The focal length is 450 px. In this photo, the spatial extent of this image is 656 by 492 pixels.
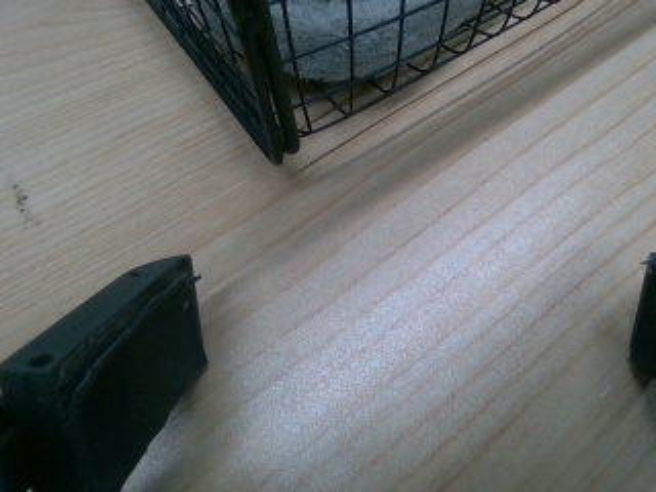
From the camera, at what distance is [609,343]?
0.092m

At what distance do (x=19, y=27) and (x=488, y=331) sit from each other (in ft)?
0.570

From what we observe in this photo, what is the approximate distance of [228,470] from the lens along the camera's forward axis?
8.9 centimetres

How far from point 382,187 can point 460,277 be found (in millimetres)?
31

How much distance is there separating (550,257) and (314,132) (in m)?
0.069

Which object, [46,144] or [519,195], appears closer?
[519,195]

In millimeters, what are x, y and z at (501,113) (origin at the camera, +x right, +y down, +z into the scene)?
(49, -38, 123)

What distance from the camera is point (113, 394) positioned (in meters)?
0.064

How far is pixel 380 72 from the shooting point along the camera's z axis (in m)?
0.121

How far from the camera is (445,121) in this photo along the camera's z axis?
0.404ft

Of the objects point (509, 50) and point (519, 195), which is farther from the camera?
point (509, 50)

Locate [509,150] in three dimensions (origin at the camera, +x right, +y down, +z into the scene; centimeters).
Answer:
(4.9, -2.6, 11.7)

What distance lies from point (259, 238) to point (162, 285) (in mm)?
37

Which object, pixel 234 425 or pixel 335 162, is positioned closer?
pixel 234 425

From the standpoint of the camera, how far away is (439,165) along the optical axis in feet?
0.383

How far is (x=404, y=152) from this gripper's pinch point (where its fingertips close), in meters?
0.034

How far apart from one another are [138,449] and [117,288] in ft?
0.083

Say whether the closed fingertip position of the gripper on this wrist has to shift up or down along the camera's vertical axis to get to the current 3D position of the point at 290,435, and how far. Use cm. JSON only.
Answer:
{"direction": "down", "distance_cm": 3.1}

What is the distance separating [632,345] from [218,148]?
113 millimetres

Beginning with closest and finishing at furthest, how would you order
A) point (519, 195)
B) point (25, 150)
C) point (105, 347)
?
point (105, 347), point (519, 195), point (25, 150)

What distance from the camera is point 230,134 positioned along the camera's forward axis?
12.8 centimetres

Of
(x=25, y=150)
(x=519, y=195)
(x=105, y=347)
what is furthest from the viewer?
(x=25, y=150)

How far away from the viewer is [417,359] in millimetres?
95

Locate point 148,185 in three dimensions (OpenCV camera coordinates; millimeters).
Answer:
(-47, -16, 122)

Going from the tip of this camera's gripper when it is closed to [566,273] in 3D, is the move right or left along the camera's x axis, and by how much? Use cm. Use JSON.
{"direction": "right", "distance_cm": 3.6}

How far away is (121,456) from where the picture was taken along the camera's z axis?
0.067 m

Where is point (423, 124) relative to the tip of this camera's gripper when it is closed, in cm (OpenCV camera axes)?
(0.7, -4.2, 1.1)
